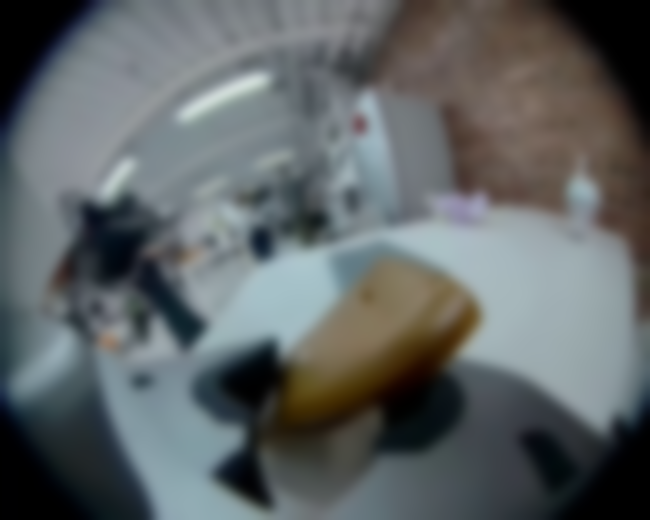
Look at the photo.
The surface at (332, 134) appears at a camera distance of 1.88 meters.
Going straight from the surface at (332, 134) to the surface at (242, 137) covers 2.11 meters.
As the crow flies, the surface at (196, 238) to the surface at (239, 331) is 6.39 meters.
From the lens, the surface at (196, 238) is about 4.61 meters away.
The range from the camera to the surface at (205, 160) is 2.73 meters.
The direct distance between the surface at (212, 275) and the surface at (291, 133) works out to 3.78 meters.
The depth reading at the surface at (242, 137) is 2.54 meters.
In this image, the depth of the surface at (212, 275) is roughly 1.37 meters.
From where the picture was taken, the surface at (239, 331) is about 0.21 meters away.
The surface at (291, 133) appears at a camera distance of 3.16 meters.
